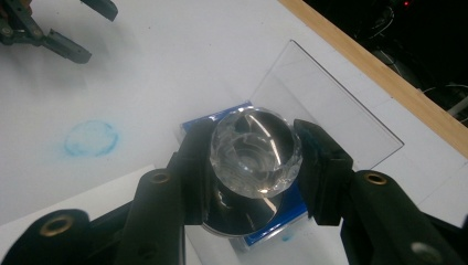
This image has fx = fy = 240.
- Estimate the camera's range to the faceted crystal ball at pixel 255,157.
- It's 0.090 m away.
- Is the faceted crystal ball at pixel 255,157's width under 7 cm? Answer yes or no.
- yes
